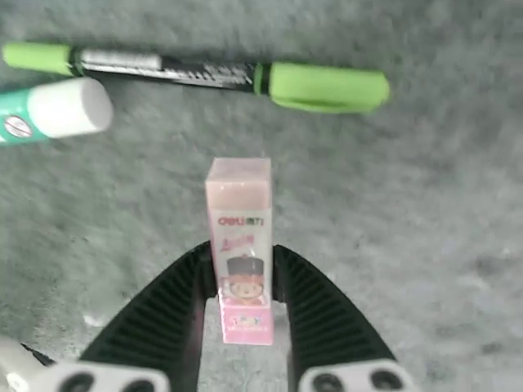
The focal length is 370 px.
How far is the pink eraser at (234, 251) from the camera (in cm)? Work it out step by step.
Real size ~ 1.9 cm
Edge pixels: (211, 252), (271, 250)
Apparent size = sqrt((271 - 211)**2 + (252 - 250)**2) = 60 px
Depth = focal length * real size / apparent size = 370 * 1.9 / 60 = 11.7 cm
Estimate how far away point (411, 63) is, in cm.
13.2
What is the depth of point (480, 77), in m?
0.132
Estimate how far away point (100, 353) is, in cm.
8.0
